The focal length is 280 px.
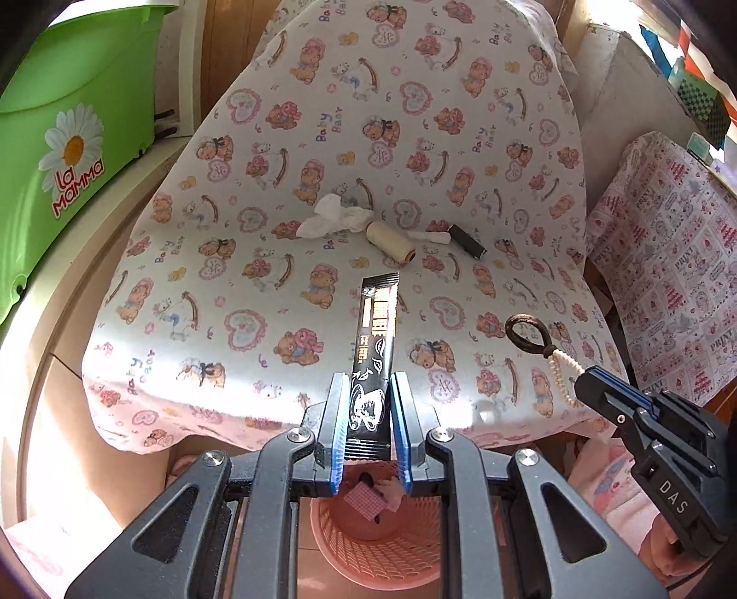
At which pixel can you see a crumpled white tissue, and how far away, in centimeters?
(333,216), 25.7 centimeters

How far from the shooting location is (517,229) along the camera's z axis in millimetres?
339

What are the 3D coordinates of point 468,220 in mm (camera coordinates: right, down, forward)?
(124, -106, 320)

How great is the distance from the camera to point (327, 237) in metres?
0.276

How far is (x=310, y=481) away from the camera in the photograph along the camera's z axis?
6.6 cm

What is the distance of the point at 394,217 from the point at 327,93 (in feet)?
0.513

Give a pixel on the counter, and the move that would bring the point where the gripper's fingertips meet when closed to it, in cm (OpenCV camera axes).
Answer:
(258, 276), offset (-9.2, -6.2, 9.7)

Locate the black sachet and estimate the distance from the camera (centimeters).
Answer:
[374,368], 12.7 centimeters

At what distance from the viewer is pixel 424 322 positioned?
9.15 inches

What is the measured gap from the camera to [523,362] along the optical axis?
0.226 meters

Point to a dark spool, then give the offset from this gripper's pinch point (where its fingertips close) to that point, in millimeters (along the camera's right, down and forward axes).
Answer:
(468, 242), offset (116, -109, 172)

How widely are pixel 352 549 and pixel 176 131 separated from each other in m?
0.786

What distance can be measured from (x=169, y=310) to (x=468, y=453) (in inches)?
8.86

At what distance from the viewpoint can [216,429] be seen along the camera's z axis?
0.175 m

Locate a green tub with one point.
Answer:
(69, 138)

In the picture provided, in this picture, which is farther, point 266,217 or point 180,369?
point 266,217

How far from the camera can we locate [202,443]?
47.2 cm

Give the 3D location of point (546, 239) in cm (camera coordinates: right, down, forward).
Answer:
(27.1, -10.3, 35.7)

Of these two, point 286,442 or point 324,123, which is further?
point 324,123

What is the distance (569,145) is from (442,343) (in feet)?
0.978

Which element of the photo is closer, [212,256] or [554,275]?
[212,256]

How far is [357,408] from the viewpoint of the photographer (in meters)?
0.115

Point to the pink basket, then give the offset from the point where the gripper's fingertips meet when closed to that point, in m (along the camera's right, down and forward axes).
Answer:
[363,548], offset (-0.005, 0.405, 0.247)
